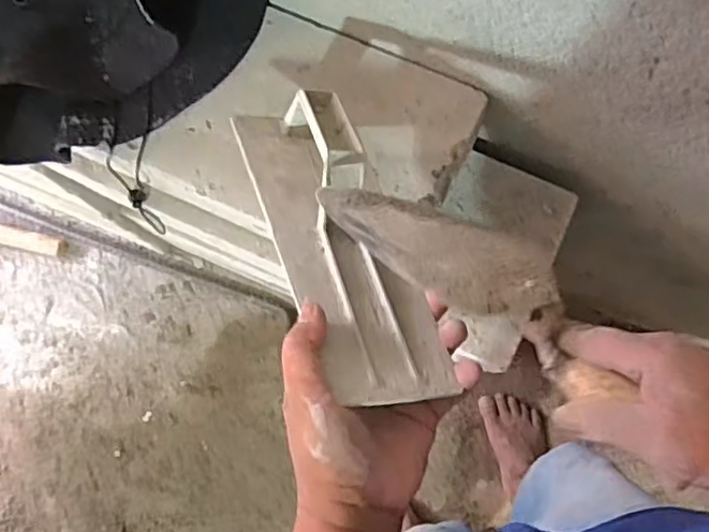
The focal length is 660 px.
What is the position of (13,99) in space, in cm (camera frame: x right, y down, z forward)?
(-29.5, -14.5, 57.8)

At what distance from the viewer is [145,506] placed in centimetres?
124.6

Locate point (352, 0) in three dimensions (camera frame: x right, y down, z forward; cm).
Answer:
(-0.2, -23.3, 56.5)

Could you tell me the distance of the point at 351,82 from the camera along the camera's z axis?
0.619 metres

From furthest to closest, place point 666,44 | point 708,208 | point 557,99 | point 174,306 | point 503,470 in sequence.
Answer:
1. point 174,306
2. point 503,470
3. point 708,208
4. point 557,99
5. point 666,44

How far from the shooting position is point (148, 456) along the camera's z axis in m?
1.265

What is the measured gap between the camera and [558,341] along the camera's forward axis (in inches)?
15.50

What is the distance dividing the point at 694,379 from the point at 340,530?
0.200 metres

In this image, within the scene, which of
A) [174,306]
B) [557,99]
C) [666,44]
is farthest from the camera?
[174,306]

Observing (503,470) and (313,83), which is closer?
(313,83)

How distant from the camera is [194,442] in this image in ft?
4.167

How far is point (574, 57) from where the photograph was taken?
19.48 inches

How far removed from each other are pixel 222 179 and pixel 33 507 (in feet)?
3.099

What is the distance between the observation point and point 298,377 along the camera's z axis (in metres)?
0.383

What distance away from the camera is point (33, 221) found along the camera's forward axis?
135.4 centimetres

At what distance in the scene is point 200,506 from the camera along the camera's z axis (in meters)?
1.244

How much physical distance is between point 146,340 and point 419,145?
34.50 inches

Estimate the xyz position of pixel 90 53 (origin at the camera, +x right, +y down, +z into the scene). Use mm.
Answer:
(-248, -201, 621)

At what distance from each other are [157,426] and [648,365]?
42.80 inches

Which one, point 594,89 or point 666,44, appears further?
point 594,89

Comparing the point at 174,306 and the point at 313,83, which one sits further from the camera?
the point at 174,306

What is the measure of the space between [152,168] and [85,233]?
0.797 meters

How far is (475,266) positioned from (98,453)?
108.7 cm
